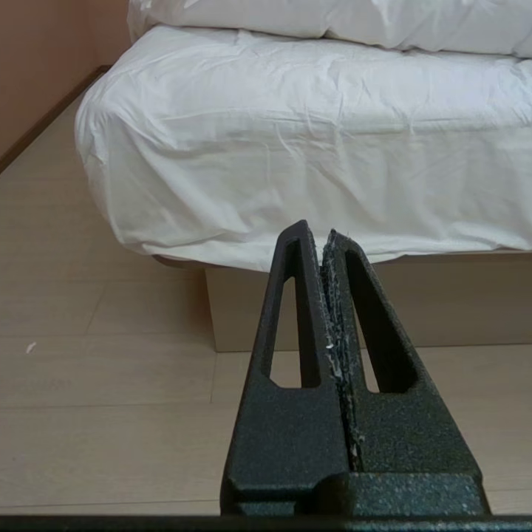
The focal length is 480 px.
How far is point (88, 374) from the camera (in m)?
0.979
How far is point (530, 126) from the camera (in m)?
0.682
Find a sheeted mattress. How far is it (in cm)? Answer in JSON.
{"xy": [443, 152], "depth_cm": 70.1}
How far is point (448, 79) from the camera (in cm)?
71.9
